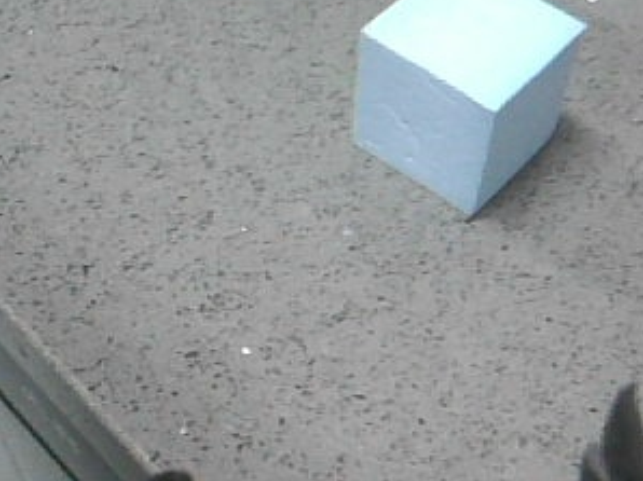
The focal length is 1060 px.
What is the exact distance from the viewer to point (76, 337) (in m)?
0.366

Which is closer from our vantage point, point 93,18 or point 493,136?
point 493,136

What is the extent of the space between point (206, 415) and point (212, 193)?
0.095m

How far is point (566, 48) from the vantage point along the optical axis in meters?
0.381

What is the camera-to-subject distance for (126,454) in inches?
13.72

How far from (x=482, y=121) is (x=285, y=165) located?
0.288 ft

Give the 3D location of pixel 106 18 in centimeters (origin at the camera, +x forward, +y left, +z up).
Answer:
(46.5, 9.2, 9.6)

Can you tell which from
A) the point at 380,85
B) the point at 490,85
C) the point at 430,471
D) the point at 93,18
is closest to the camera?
the point at 430,471

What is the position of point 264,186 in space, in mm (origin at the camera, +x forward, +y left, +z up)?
(410, 22, 21)

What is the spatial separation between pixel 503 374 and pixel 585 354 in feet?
0.101

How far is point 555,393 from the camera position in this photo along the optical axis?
35.8 cm

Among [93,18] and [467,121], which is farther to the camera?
[93,18]

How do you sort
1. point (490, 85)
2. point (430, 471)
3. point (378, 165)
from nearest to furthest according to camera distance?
point (430, 471) → point (490, 85) → point (378, 165)

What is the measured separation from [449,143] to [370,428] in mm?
108

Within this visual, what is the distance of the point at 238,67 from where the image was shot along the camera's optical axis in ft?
1.474

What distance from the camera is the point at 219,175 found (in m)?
0.413

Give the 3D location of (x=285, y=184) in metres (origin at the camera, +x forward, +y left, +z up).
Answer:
(0.411, 0.014, 0.022)

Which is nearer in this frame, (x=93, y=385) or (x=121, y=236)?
(x=93, y=385)

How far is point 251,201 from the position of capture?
0.406m

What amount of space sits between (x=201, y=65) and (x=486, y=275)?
0.503ft

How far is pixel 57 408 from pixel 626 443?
312mm

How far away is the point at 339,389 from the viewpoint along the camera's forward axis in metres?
0.357

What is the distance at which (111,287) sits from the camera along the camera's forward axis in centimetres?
38.0
